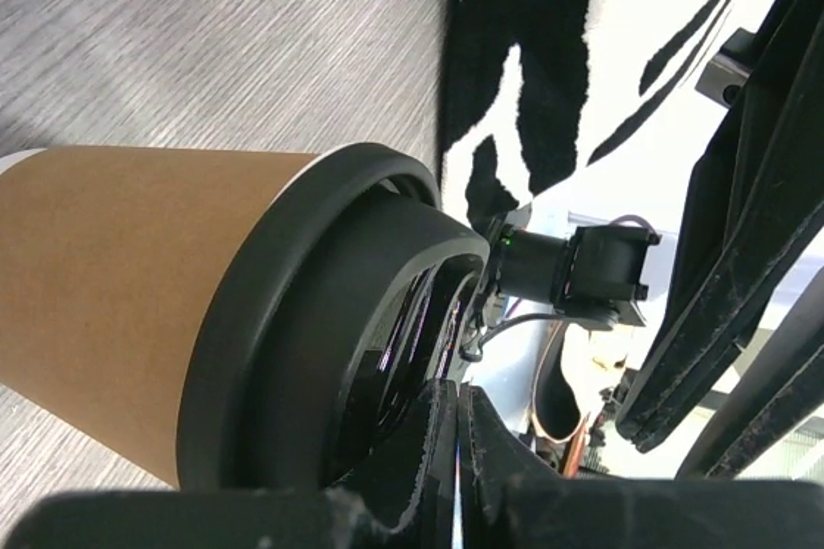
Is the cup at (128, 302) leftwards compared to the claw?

Yes

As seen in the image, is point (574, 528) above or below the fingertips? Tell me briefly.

In the image, point (574, 528) is below the fingertips.

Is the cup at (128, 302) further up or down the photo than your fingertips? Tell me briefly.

In the photo, the cup at (128, 302) appears further up.

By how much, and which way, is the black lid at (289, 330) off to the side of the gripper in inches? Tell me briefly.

Roughly 1.0 inches to the left.

